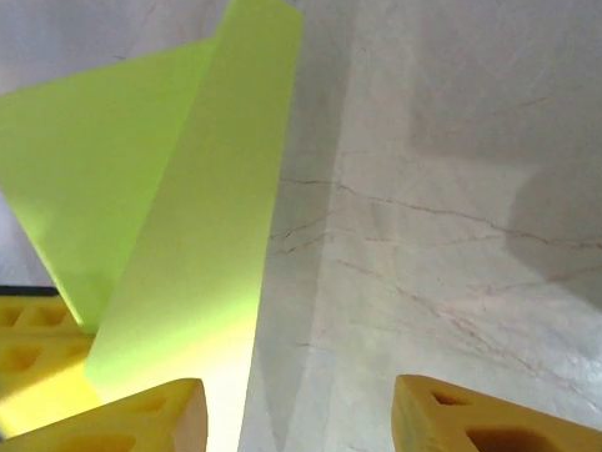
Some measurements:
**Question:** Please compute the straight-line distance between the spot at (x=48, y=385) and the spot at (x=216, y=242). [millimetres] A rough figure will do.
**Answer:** About 60 mm, straight-line.

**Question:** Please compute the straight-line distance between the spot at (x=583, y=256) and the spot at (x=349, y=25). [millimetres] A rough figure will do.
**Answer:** About 74 mm, straight-line.

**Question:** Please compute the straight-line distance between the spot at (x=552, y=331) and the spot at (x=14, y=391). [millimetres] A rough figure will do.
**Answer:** About 127 mm, straight-line.

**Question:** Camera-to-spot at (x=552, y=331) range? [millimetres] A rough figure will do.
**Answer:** About 107 mm from the camera.

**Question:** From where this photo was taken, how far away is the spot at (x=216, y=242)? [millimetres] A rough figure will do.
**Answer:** Approximately 111 mm.

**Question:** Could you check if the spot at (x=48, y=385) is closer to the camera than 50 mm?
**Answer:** no

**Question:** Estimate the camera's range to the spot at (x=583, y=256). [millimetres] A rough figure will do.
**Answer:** Roughly 98 mm.

